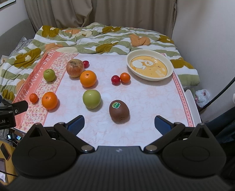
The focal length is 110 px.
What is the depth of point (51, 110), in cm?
30.9
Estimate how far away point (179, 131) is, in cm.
7.3
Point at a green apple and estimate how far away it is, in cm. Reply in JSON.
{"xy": [91, 99], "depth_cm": 29.4}
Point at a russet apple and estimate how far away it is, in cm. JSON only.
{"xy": [75, 68], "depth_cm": 36.4}
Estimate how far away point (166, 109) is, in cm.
32.3
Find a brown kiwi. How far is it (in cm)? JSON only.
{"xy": [119, 111], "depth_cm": 27.7}
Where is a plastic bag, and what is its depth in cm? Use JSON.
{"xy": [202, 96], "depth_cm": 68.4}
